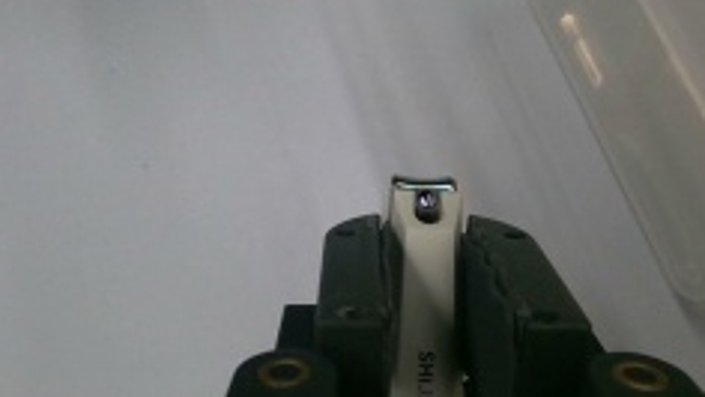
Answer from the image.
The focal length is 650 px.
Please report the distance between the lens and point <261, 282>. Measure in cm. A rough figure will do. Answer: 18 centimeters
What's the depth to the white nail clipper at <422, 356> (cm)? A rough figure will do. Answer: 8 centimeters
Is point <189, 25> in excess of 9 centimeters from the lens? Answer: yes
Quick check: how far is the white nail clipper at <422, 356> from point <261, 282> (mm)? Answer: 103 millimeters
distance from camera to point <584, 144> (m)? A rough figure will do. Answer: 0.19 meters
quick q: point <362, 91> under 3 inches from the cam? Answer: no
